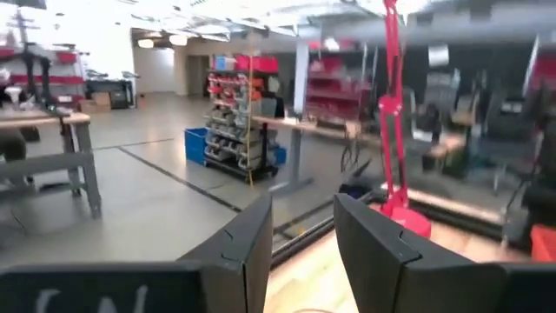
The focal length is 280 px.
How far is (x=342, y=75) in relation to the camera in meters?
4.761

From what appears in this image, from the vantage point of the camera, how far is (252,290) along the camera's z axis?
68 millimetres

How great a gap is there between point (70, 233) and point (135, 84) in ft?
13.259

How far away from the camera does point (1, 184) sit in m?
2.253

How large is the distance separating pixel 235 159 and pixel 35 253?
6.798 ft

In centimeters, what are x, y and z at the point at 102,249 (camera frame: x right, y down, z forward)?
(-124.2, 63.0, 194.9)

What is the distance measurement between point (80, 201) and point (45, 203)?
0.274 meters

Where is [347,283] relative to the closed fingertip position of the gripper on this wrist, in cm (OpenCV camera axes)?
(10.4, 19.4, 37.2)

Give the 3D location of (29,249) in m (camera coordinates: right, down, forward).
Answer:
(-1.716, 0.623, 1.908)

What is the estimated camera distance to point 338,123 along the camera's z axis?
2397 millimetres

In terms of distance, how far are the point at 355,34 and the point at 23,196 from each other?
4699 millimetres

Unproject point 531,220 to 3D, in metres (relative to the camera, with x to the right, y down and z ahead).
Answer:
(0.529, 0.129, 0.587)

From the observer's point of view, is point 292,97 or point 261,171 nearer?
point 261,171

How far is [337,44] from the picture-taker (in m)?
4.764

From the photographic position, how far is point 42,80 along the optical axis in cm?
224.8

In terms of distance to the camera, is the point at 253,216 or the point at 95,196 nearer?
the point at 253,216

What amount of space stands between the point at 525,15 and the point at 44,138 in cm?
572.6

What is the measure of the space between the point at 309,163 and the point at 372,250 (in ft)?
13.407

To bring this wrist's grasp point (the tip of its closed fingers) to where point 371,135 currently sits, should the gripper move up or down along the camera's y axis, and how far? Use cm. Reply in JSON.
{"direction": "up", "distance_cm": 20.0}

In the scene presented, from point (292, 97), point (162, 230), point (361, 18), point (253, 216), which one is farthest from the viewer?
point (292, 97)

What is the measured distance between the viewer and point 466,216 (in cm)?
71.5

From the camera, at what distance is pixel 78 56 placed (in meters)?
4.744

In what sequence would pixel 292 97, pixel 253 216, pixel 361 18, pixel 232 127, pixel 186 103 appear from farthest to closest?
1. pixel 186 103
2. pixel 292 97
3. pixel 361 18
4. pixel 232 127
5. pixel 253 216

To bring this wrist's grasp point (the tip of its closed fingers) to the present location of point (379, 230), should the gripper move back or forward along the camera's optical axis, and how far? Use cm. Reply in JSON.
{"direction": "back", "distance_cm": 3.7}

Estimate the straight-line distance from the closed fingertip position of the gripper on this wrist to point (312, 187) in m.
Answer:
3.198

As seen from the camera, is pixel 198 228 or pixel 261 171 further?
pixel 261 171

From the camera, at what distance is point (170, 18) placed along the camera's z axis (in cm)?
513.6
